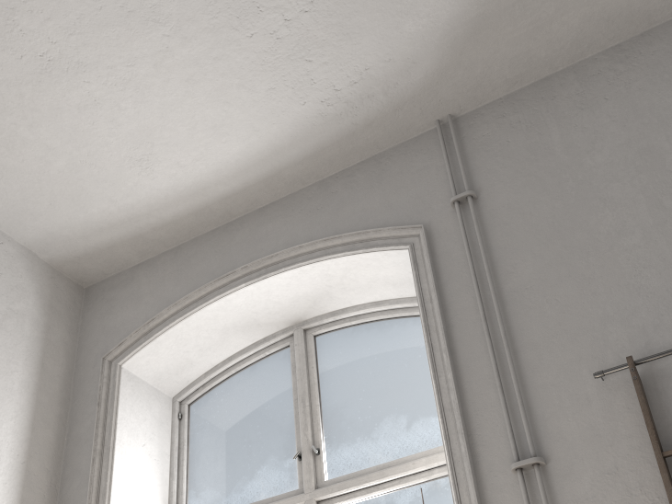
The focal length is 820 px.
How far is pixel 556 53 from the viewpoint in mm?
4008

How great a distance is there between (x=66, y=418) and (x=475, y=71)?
2.88 meters

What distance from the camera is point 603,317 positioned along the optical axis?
3.26m

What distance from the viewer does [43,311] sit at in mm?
4670

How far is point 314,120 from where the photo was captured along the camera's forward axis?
4195 millimetres

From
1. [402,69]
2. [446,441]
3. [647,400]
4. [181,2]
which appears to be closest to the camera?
[647,400]

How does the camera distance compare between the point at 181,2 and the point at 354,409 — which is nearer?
the point at 181,2

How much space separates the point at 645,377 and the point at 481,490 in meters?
0.75

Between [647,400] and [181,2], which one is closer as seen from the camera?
[647,400]

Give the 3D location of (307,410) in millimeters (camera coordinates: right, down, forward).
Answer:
(-152, 846, 4313)

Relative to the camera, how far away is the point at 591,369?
3162 mm

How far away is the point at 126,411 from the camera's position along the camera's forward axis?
4.41m

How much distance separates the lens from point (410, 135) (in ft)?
14.2

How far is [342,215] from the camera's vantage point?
429 centimetres

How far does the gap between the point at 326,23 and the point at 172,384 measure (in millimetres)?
2290

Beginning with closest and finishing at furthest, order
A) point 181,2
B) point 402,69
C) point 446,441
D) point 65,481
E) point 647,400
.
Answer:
point 647,400, point 446,441, point 181,2, point 402,69, point 65,481

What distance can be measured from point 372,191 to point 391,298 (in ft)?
1.95

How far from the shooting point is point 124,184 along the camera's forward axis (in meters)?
4.42

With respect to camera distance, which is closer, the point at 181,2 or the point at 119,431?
the point at 181,2

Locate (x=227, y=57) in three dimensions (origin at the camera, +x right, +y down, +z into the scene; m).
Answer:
(-0.51, -0.91, 3.85)

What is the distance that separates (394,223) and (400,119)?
57 cm

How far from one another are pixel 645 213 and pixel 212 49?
6.71ft

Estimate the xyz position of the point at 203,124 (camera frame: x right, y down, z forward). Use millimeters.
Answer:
(-672, -644, 4151)
